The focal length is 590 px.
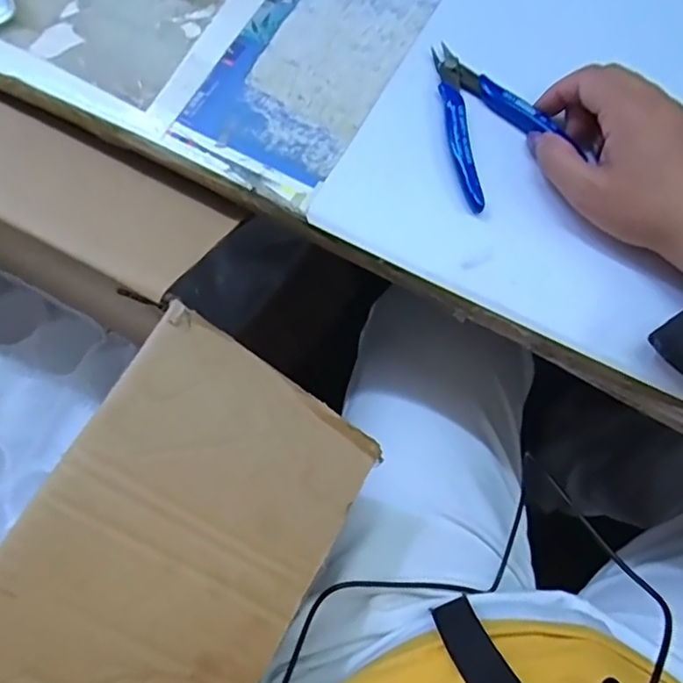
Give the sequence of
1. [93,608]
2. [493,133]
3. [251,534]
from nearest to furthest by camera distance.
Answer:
[93,608] → [251,534] → [493,133]

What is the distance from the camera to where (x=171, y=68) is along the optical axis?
15.38 inches

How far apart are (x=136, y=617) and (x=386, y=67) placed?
367 mm

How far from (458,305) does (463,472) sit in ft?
0.520

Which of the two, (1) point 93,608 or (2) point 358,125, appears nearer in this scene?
(1) point 93,608

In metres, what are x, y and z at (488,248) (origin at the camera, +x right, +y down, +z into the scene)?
(0.087, -0.055, 0.347)

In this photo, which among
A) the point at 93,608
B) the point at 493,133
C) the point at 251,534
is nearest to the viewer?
the point at 93,608

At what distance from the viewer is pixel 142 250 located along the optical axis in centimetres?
35.7

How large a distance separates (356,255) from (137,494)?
0.184 m

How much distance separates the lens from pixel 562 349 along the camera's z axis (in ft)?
1.099

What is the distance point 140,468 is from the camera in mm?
312

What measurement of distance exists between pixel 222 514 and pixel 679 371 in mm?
258

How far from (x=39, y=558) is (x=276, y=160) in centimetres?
25.8

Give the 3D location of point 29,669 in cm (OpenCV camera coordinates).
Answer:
(-15.1, 15.8, 28.2)

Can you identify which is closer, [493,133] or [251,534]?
[251,534]

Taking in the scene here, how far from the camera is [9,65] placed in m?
0.392

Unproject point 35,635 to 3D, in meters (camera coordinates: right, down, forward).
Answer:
(-0.149, 0.143, 0.285)

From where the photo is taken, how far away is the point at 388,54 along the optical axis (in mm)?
397

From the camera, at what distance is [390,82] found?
390 millimetres

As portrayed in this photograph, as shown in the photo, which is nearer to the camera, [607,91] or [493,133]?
[607,91]

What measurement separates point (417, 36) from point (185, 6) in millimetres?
162

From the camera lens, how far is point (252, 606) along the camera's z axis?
0.330 meters

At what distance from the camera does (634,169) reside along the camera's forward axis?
0.313m
